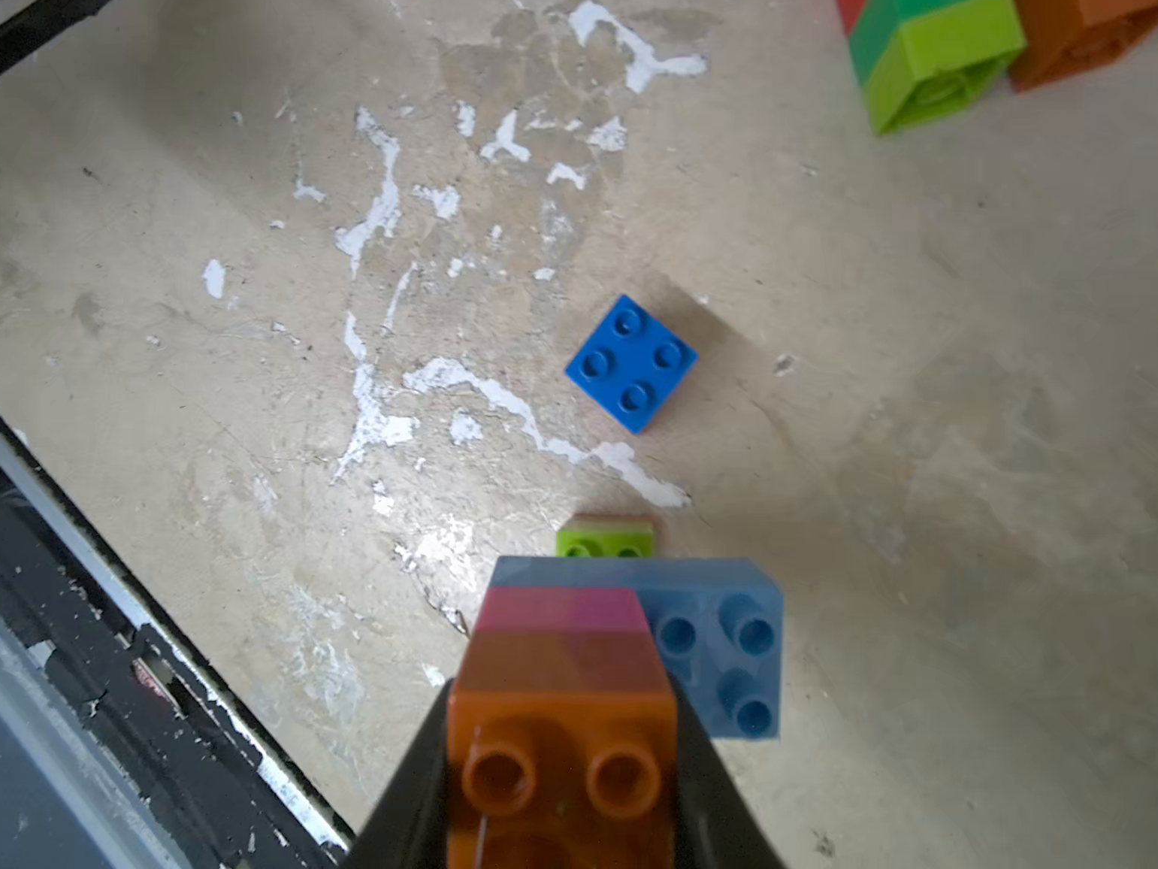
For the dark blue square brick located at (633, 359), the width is 3.1 cm.
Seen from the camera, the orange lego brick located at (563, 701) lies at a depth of 6.9 cm.
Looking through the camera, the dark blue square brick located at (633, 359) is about 16.4 cm away.
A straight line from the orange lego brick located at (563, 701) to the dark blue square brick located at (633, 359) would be 11.2 cm long.
